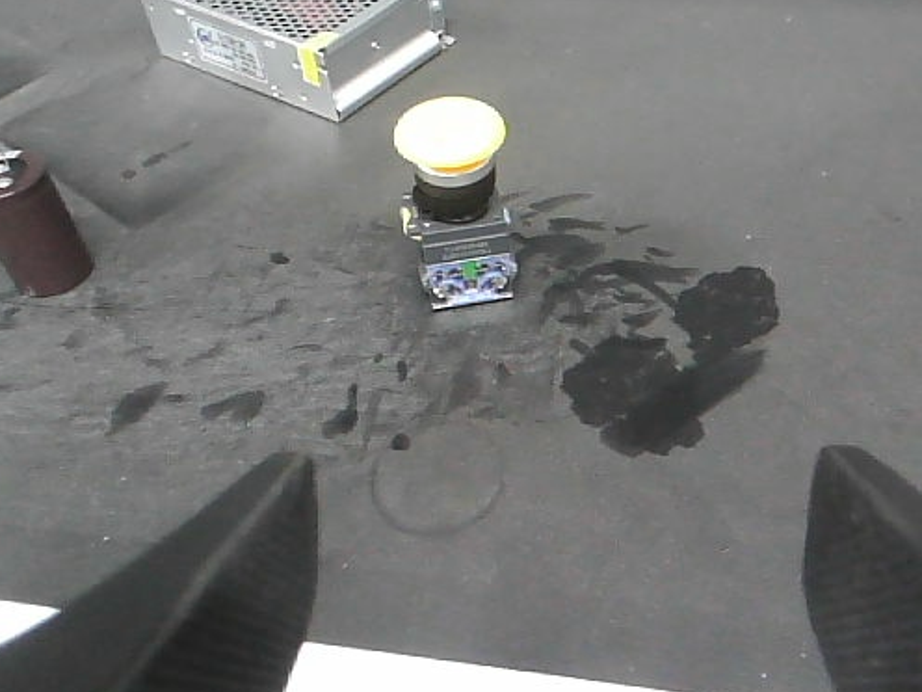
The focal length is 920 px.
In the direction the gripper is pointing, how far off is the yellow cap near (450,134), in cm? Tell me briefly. 22 centimetres from the fingertips.
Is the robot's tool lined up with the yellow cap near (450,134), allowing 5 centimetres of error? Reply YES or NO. YES.
